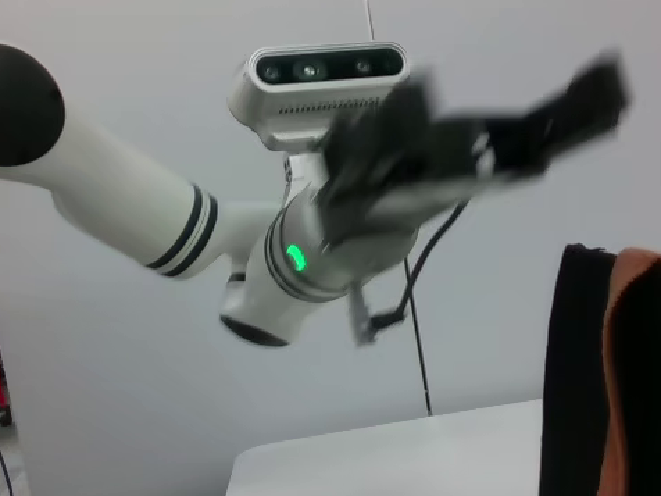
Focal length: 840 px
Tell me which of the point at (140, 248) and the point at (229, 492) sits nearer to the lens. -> The point at (140, 248)
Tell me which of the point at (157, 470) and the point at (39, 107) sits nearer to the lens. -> The point at (39, 107)
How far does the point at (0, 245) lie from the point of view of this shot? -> 819 millimeters
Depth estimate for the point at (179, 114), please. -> 802 millimeters
